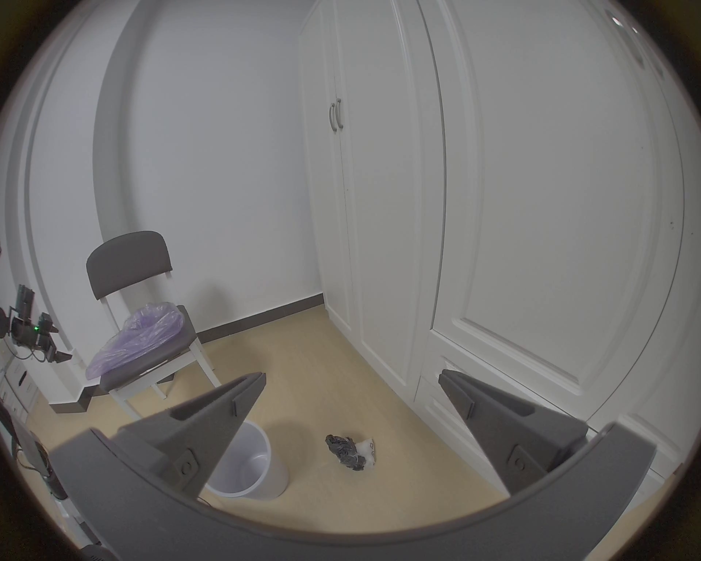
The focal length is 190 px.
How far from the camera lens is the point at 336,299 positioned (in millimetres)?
988

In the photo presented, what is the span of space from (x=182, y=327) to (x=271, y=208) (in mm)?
804

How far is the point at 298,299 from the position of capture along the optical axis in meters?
1.334

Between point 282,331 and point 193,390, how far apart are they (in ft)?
2.068

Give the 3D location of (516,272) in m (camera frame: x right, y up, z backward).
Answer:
(0.267, 0.015, -0.242)

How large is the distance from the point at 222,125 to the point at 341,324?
1312 millimetres

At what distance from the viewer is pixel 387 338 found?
0.647 m

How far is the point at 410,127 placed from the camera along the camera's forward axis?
321 millimetres

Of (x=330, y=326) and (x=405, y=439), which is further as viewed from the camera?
(x=330, y=326)

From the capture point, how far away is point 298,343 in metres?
1.063

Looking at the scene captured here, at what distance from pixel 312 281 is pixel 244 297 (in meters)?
0.481

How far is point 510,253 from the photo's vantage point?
24.3cm

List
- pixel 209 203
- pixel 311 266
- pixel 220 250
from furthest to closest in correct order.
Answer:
pixel 311 266 > pixel 220 250 > pixel 209 203

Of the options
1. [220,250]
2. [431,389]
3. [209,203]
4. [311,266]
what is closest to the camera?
[431,389]

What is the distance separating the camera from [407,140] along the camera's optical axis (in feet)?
1.117

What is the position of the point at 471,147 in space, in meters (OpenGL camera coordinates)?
(0.200, 0.220, -0.237)

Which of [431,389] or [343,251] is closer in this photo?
[431,389]

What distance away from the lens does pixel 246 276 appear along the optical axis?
109.3cm

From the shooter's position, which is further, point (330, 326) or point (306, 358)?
point (330, 326)

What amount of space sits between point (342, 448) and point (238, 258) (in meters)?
1.081

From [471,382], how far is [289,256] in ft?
4.047

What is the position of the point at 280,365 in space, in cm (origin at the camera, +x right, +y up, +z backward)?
(-36.7, -44.1, -91.4)

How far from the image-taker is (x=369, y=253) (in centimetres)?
60.4
